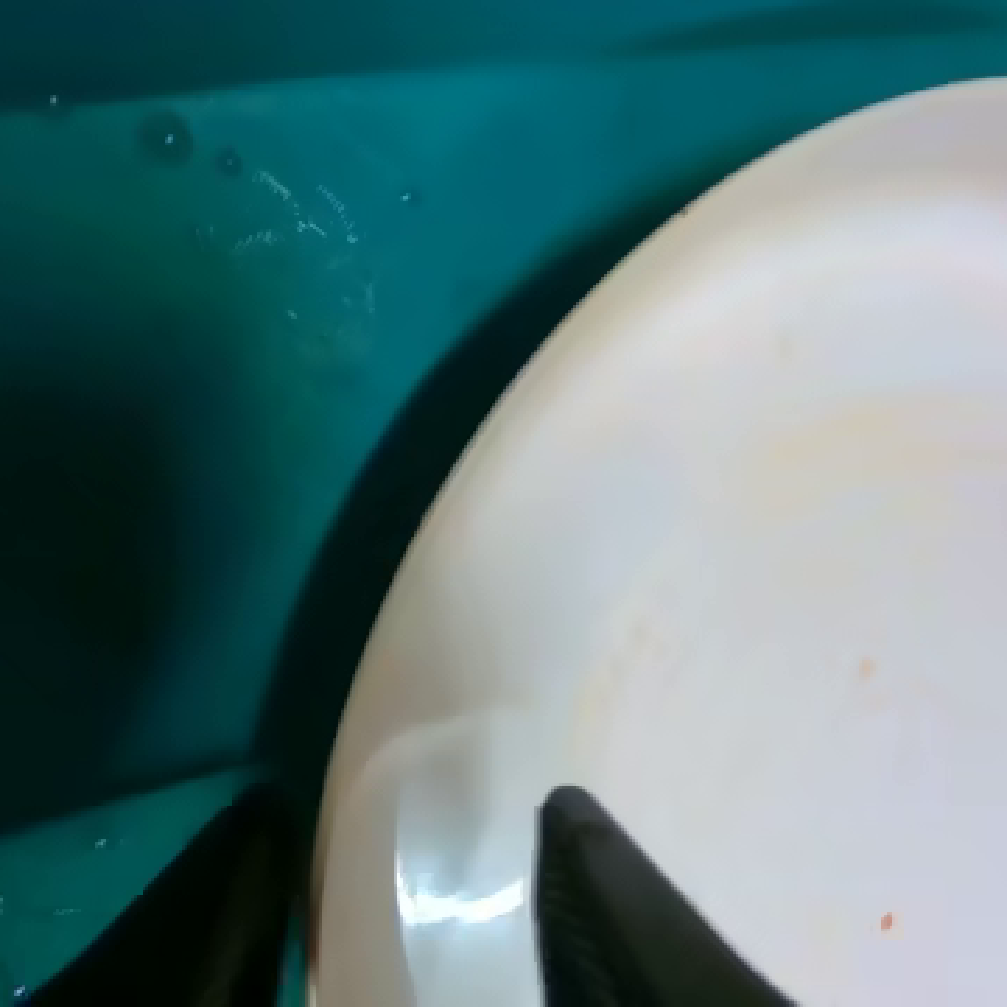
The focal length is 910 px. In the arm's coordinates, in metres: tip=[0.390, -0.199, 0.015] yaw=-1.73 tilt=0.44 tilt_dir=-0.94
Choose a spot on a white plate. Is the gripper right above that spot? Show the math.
White plate: pixel (899, 423)
Going straight down, the gripper lands at: (398, 815)
Offset right in the image: about 0.064 m
Offset up in the image: about 0.042 m
Image right, in the arm's axes = (cos(yaw), sin(yaw)) = (cos(-1.73), sin(-1.73)) = (-0.159, -0.987)
Image up, in the arm's axes = (-sin(yaw), cos(yaw)) = (0.987, -0.159)
Move = offset right * image right + offset up * image up = 0.064 * (-0.159, -0.987) + 0.042 * (0.987, -0.159) = (0.031, -0.070) m
New position = tip + move = (0.390, -0.199) + (0.031, -0.070) = (0.421, -0.269) m
Length of the move = sqrt(0.031^2 + (-0.070)^2) = 0.077 m
Lined up (within 0.02 m)? 0.077 >= 0.02, so no
